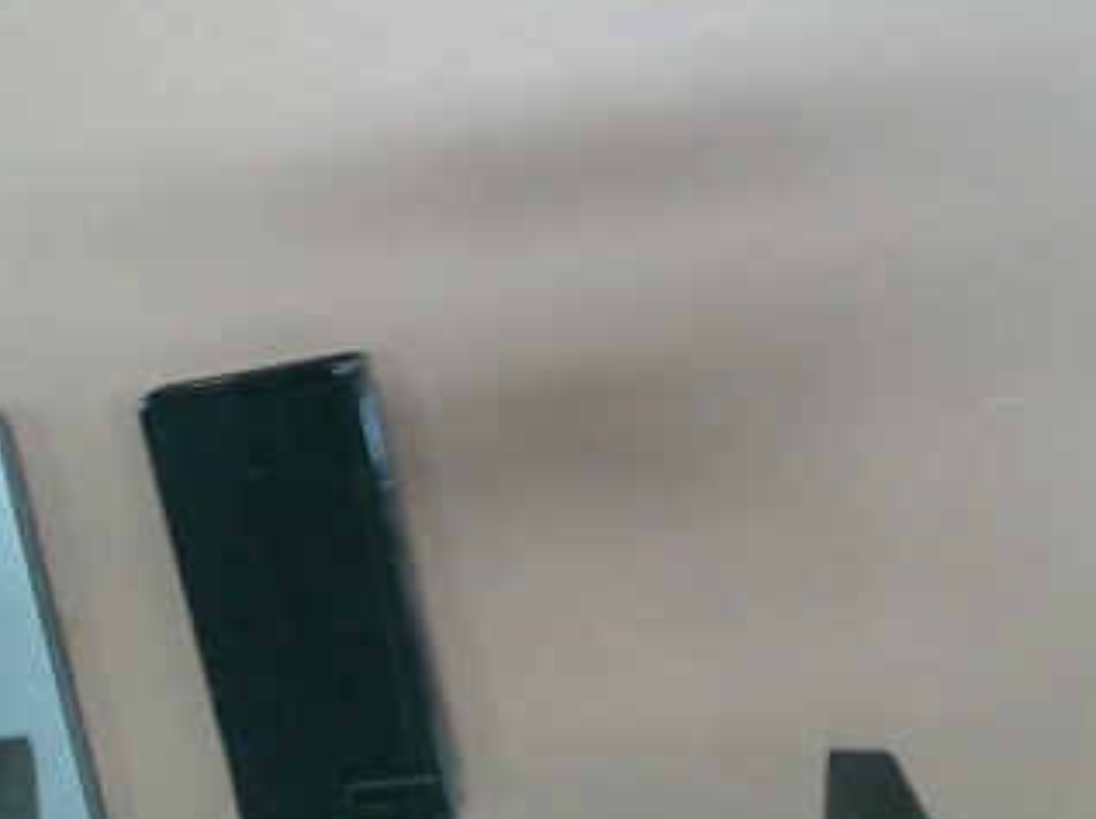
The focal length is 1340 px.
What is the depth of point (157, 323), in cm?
41.0
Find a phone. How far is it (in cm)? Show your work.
Position in the image: (292, 592)
Edges: (194, 630), (414, 584)
Size in pixels = sqrt((414 - 194)**2 + (630 - 584)**2) = 225 px
Physical size ~ 7.2 cm
Depth = focal length * physical size / size in pixels = 1340 * 7.2 / 225 = 42.9 cm
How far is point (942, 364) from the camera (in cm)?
40.3
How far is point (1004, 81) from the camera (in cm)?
38.5
